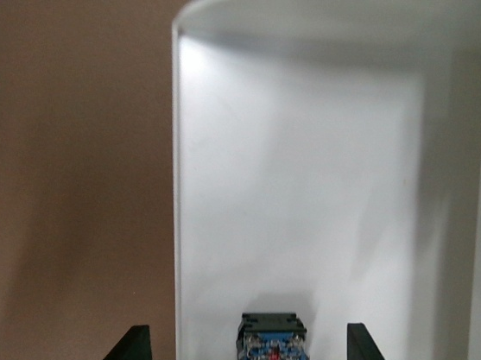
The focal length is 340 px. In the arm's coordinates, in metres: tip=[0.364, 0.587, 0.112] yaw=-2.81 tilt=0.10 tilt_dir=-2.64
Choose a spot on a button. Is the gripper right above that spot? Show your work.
Button: at (270, 356)
Spot straight below the gripper: (245, 299)
Gap right in the image: about 0.012 m
Gap up in the image: about -0.023 m
Image right, in the arm's axes = (cos(yaw), sin(yaw)) = (cos(-2.81), sin(-2.81)) = (-0.946, -0.326)
Image up, in the arm's axes = (-sin(yaw), cos(yaw)) = (0.326, -0.946)
Move = gap right * image right + gap up * image up = 0.012 * (-0.946, -0.326) + (-0.023) * (0.326, -0.946) = (-0.019, 0.018) m
Target = tip + move = (0.364, 0.587) + (-0.019, 0.018) = (0.345, 0.605) m
Distance to move = sqrt((-0.019)^2 + 0.018^2) = 0.026 m
Lined up (within 0.02 m)? 0.026 >= 0.02, so no
